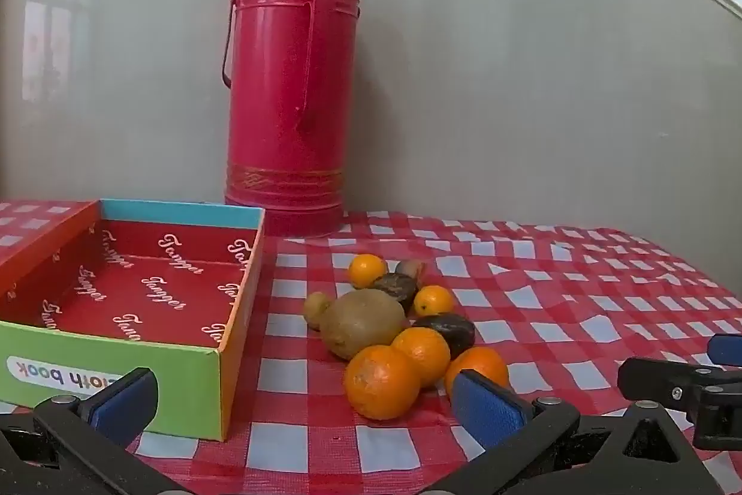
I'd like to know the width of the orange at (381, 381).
about 4.0 cm
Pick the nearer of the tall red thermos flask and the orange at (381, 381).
the orange
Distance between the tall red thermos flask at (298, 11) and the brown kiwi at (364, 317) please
about 33.3 cm
